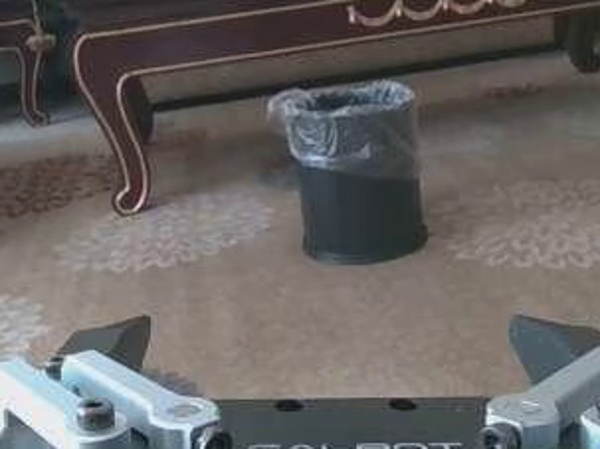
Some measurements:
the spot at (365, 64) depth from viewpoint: 2.97 meters.
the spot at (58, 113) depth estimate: 3.14 meters.
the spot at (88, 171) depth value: 2.20 meters.
